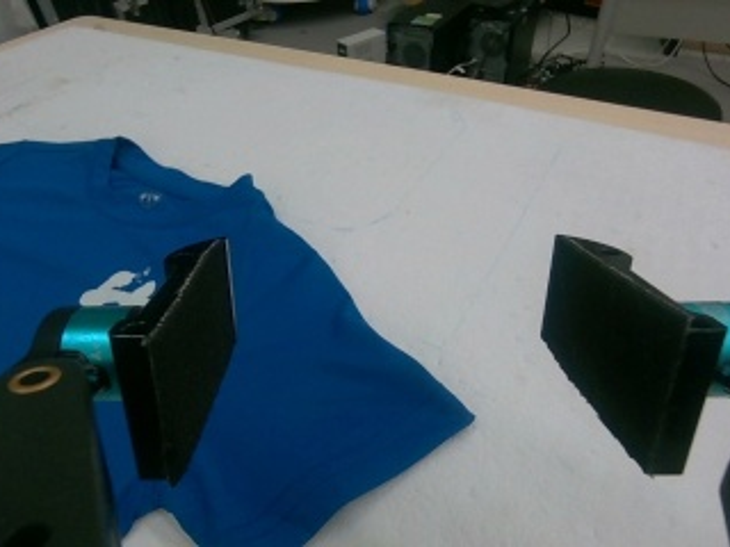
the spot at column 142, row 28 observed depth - 62 centimetres
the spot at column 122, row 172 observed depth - 36 centimetres
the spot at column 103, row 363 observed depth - 7 centimetres
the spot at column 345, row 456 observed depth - 19 centimetres
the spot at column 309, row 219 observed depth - 31 centimetres
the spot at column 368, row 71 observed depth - 48 centimetres
